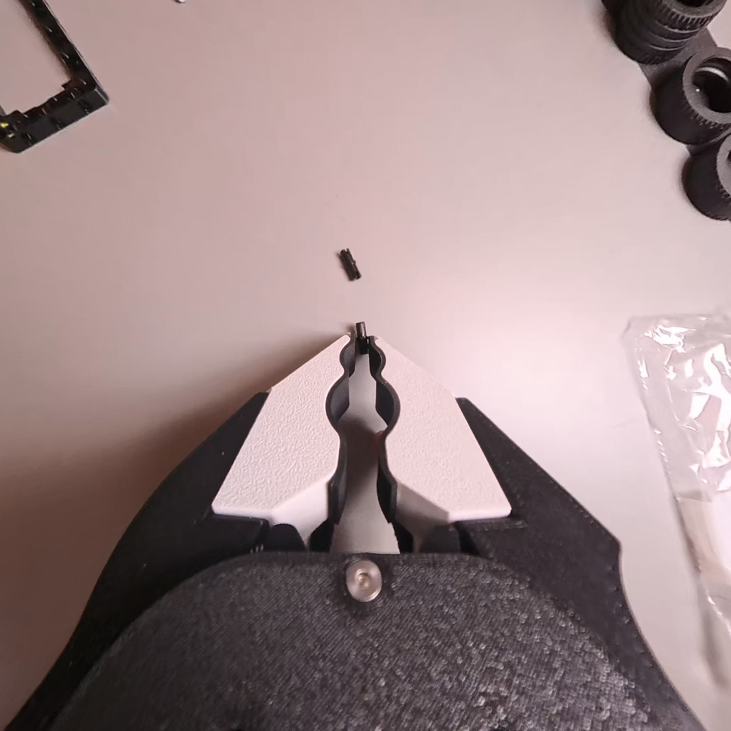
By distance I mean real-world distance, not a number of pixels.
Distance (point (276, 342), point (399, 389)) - 8.4 cm
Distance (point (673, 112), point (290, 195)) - 20.8 cm
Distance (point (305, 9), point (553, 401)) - 25.0 cm
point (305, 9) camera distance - 16.7 cm
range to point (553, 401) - 16.1 cm
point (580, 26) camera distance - 17.2 cm
